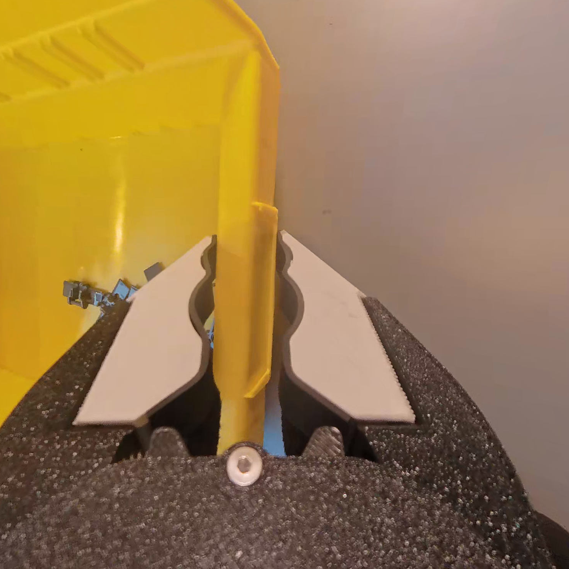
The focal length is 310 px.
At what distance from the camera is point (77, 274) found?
0.683 ft

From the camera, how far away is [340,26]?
147 millimetres

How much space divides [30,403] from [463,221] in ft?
0.533

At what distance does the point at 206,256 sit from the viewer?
114 mm

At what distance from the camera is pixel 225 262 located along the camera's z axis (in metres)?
0.123

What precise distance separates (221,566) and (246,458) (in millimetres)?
15

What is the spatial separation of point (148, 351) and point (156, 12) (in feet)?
0.366

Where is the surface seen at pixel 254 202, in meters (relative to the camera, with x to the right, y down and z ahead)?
(-0.012, -0.032, 0.118)

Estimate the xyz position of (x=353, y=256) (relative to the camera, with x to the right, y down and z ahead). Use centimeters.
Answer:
(3.3, -1.4, 15.8)

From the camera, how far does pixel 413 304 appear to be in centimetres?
15.2

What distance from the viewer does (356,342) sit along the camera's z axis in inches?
3.33

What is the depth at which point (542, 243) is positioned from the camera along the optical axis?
136 millimetres

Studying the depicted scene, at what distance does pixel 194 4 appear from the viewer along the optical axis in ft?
0.308

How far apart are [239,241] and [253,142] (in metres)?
0.038

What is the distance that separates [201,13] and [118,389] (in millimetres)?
119

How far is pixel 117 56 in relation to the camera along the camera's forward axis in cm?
11.6

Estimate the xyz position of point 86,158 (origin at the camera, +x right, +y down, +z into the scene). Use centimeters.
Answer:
(-13.6, -8.6, 19.5)
